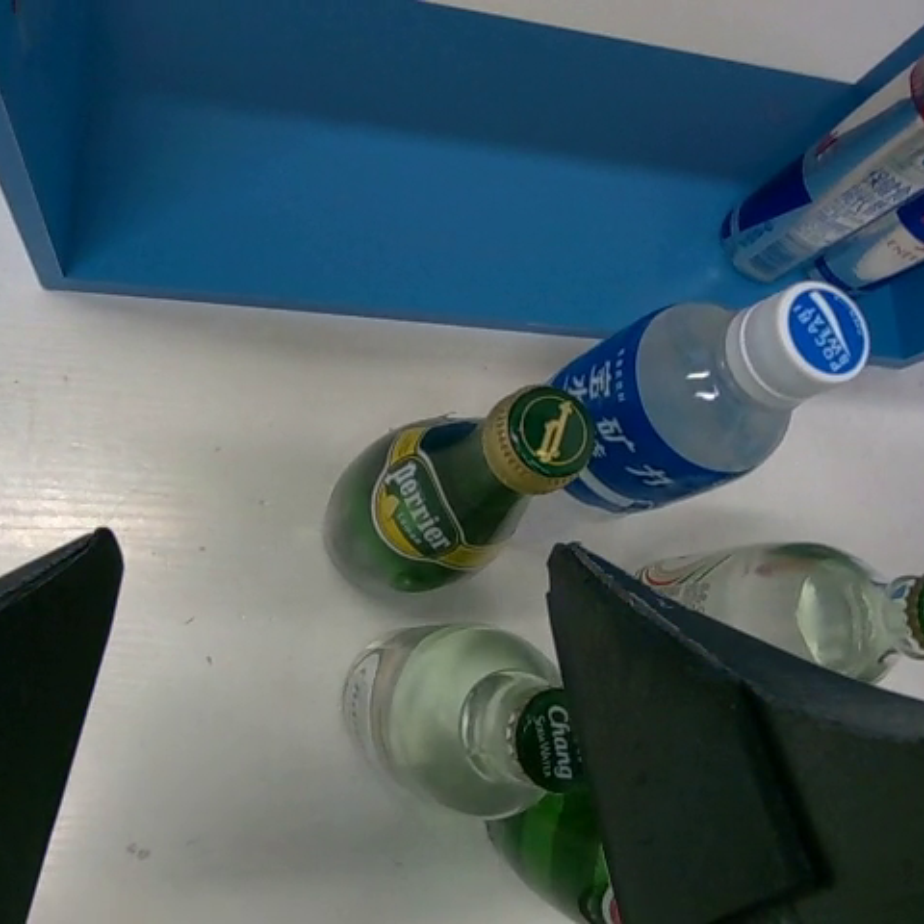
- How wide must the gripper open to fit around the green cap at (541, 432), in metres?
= 0.029
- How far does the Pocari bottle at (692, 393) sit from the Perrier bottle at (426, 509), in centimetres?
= 8.8
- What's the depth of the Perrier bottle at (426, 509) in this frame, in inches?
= 9.6
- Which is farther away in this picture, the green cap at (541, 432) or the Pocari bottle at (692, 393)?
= Pocari bottle
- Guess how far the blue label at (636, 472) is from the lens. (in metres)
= 0.253
